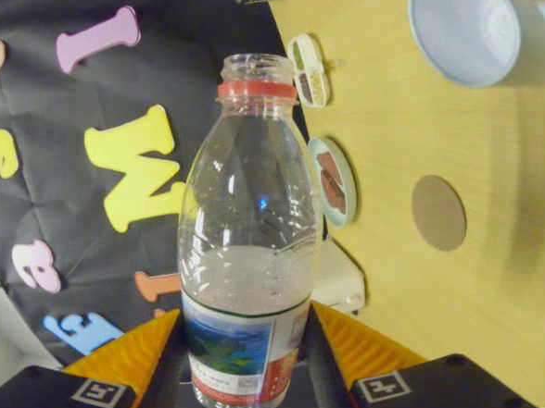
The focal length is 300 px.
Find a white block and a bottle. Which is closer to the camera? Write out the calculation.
White block: at (342, 280), depth ≈ 57.1 cm
Bottle: at (247, 232), depth ≈ 10.4 cm
Comparison: 10.4 < 57.1
Closer to the camera: bottle
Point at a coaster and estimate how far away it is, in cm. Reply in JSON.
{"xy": [439, 213], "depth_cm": 33.9}
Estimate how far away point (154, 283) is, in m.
0.95
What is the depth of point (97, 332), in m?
1.03
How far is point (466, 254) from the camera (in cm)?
29.9
